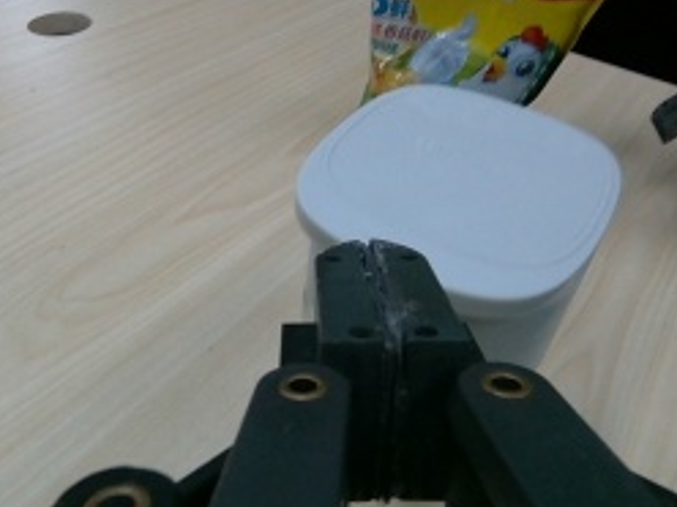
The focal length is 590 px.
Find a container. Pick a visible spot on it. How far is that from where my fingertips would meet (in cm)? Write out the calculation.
Where the fingertips would meet: at (370, 287), depth ≈ 11.4 cm
Container: at (459, 178), depth ≈ 15.3 cm
Ahead = object depth - fingertip depth = 15.3 - 11.4 = 3.9 cm
Right of the fingertips ≈ 2.6 cm
Down from the fingertips ≈ -2.6 cm
Straight-line distance = sqrt(ahead^2 + right^2 + down^2) = sqrt(3.9^2 + 2.6^2 + (-2.6)^2) = 5.4 cm
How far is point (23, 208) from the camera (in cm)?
30.7
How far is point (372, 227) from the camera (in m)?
0.125
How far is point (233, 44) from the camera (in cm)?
46.9
